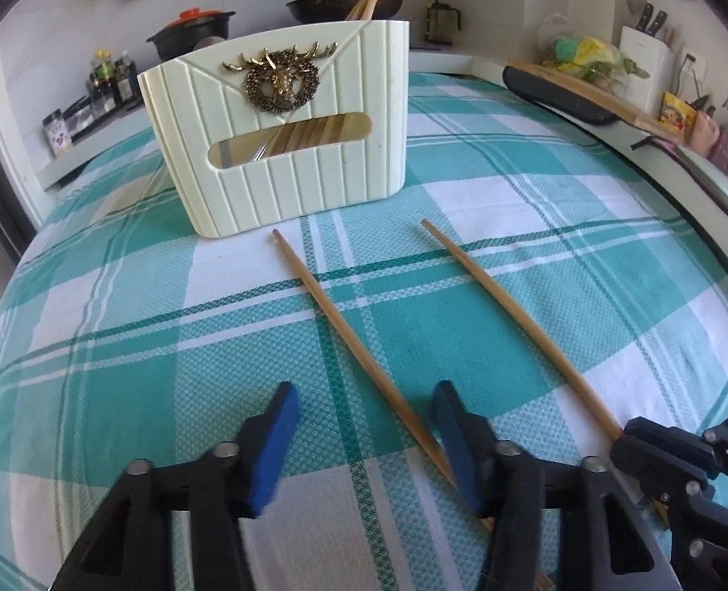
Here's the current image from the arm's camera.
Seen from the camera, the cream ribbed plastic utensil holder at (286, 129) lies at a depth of 6.1 inches.
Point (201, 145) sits 5.6 inches from the camera.
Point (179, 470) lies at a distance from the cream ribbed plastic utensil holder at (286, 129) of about 6.6 inches.
